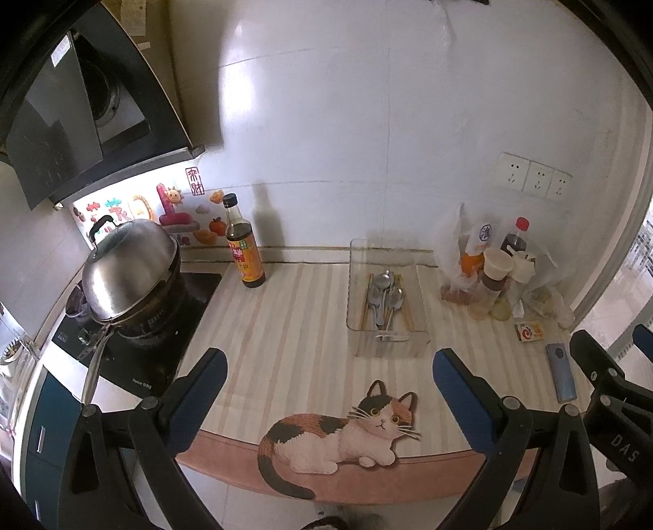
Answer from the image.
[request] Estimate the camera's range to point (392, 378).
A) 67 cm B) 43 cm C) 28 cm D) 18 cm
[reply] B
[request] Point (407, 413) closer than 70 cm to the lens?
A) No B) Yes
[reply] B
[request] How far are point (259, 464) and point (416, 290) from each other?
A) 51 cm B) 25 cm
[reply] A
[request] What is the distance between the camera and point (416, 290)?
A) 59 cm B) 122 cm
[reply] A
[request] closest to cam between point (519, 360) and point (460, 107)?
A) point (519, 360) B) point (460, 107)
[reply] B
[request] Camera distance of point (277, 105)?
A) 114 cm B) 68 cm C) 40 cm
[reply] C
